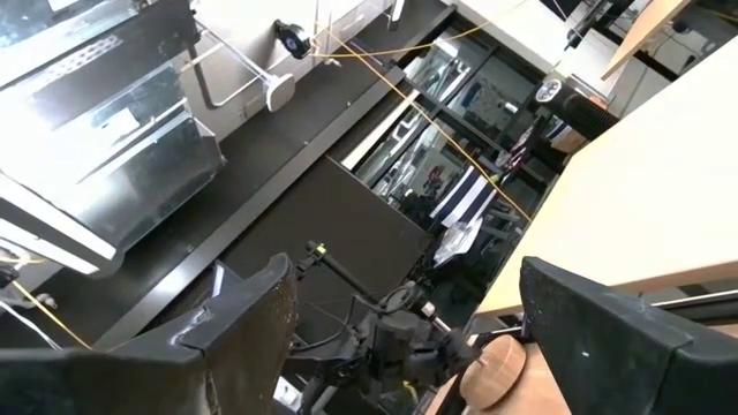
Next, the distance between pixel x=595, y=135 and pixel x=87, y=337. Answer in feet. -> 12.4
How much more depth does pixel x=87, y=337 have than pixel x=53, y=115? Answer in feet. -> 3.9
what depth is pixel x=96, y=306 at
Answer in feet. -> 10.0
